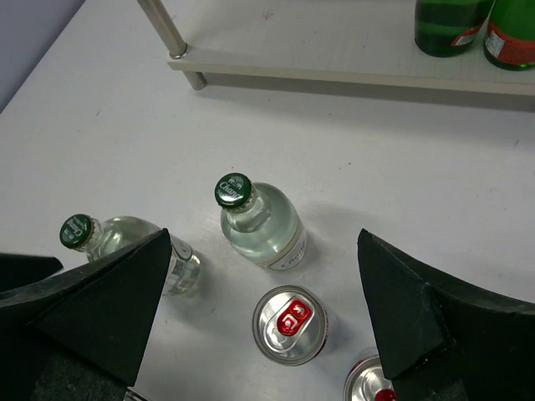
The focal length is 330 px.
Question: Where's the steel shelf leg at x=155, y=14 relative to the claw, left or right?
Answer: left

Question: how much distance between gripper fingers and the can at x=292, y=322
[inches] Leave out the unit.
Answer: 3.7

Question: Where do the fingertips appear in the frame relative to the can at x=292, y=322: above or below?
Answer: above

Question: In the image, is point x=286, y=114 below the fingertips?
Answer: no

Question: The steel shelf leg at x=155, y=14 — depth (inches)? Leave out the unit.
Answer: 15.4

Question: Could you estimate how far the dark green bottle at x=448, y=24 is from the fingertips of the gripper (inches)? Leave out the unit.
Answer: 11.8

